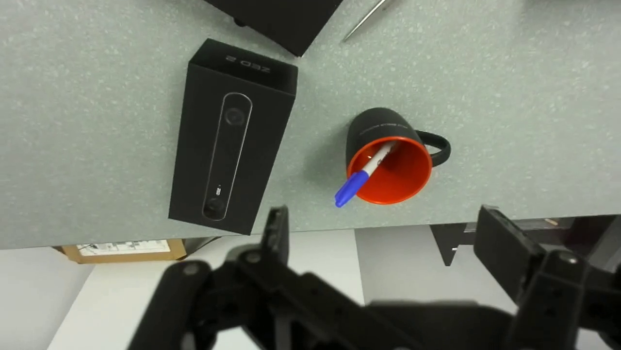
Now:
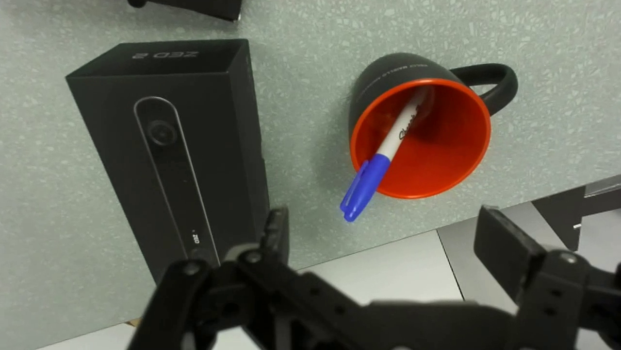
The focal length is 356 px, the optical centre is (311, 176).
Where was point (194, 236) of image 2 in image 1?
[218, 189]
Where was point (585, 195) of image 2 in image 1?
[464, 230]
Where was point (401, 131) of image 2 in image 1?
[379, 160]
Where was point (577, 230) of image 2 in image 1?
[453, 252]
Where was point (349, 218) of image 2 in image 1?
[339, 205]
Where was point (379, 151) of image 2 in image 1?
[363, 169]
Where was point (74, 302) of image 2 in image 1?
[54, 215]
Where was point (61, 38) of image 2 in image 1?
[164, 18]
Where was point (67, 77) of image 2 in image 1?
[189, 62]
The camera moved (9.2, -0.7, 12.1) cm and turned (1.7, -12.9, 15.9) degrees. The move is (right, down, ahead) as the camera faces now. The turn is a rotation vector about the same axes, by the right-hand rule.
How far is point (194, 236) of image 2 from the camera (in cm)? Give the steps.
Same point in image 1: (218, 189)
Lens distortion: small
Without the rotation = (218, 189) rotated by (-1.7, 12.9, -15.9) degrees = (307, 212)
Disparity in x = 307 - 194 = 113 px
Pixels from centre = 307 - 311 = -4 px
Depth = (focal length * move right - pixels from centre * move ahead) / disparity = (356 * 9.2 - (-4) * 12.1) / 113 = (3275.2 - (-48.4)) / 113 = 3323.6 / 113 = 29.4 cm
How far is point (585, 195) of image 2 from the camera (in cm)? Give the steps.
Same point in image 1: (464, 230)
Lens distortion: small
Without the rotation = (464, 230) rotated by (-1.7, 12.9, -15.9) degrees = (583, 187)
Disparity in y = 187 - 195 = -8 px, too small to triangulate
Estimated depth ~ 41.7 cm
